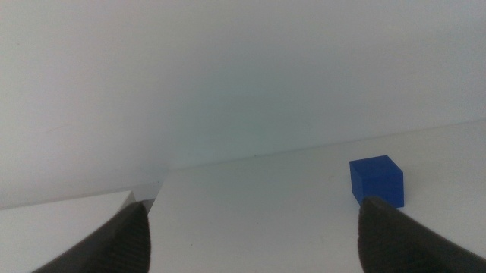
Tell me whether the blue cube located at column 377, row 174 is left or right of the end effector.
Right
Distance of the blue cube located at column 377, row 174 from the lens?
16.9 inches
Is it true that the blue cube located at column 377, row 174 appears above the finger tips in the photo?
Yes
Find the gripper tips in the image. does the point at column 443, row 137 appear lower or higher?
Higher
